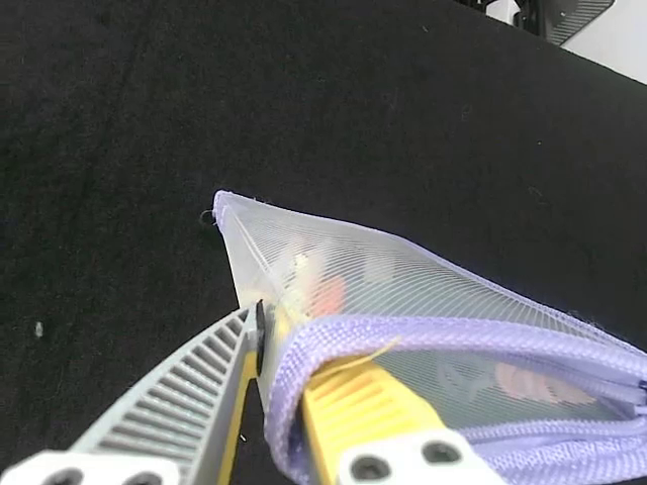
How far away from the viewer does the surface at (305,72) sit in inches? A rough figure will do.
Answer: Approx. 13 inches.
Who's closer to the camera, the surface at (32,333) or the surface at (209,354)?
Answer: The surface at (209,354).
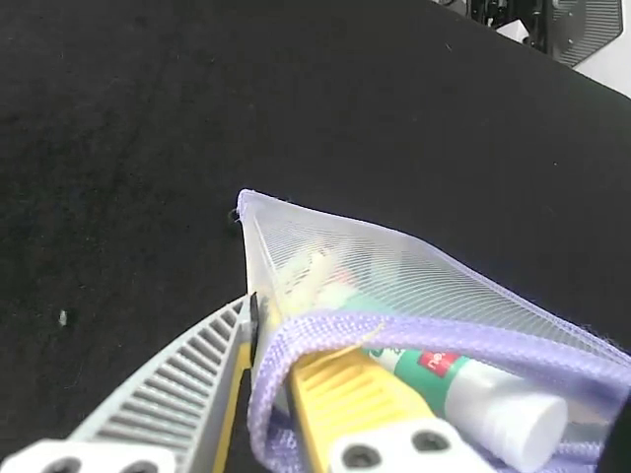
How far away from the viewer does the surface at (355,160) sit in inches? A rough figure will do.
Answer: Approx. 13 inches.
Who's closer to the camera, the surface at (41,27) or the surface at (614,40)?
Answer: The surface at (41,27).
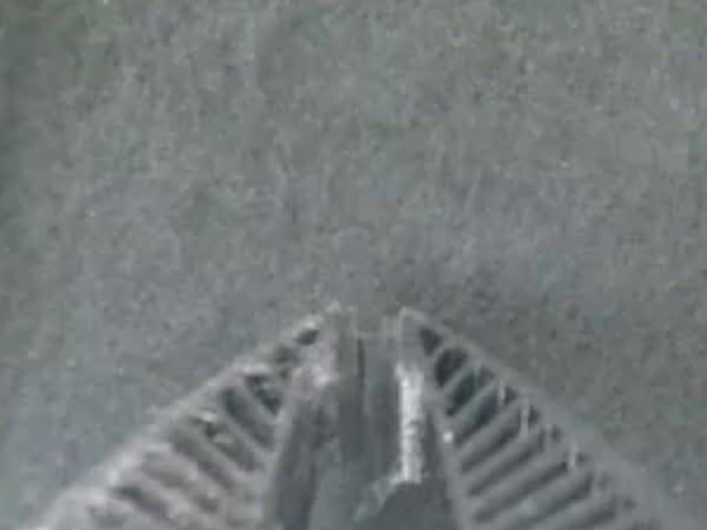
How far away from the viewer does the surface at (609,203) sit in inches? A rough figure will do.
Answer: Approx. 6 inches.
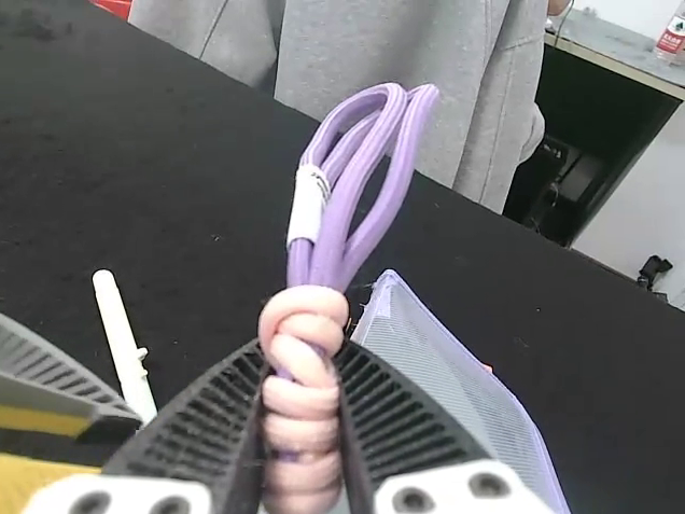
How far away from the viewer does the surface at (30,156) sit in inches? A rough figure will do.
Answer: Approx. 14 inches.
